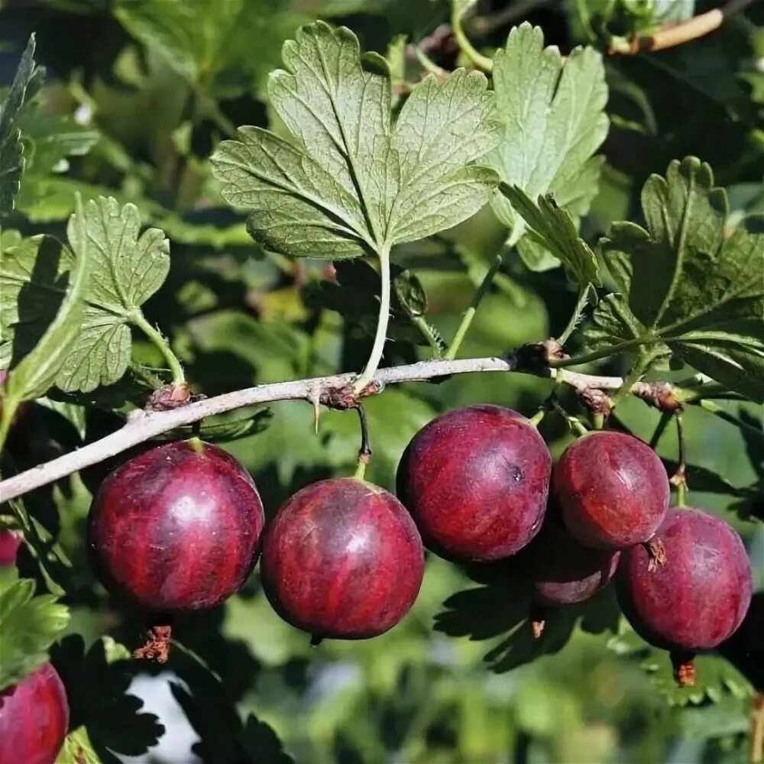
the ripe red fruit at <687, 588> distance from viewpoint:
0.221 m
line length the ripe red fruit at <687, 588> to the cluster of gooseberry berries at <442, 511>:
0.034 m
the fruit stalk at <364, 444> depth value:
0.218 m
estimated depth of the cluster of gooseberry berries at <442, 511>:
0.212 m
camera depth of the leaf stem at <380, 324>:
0.220 m
the green lobed leaf at <358, 154> depth from viewpoint:
0.219 m
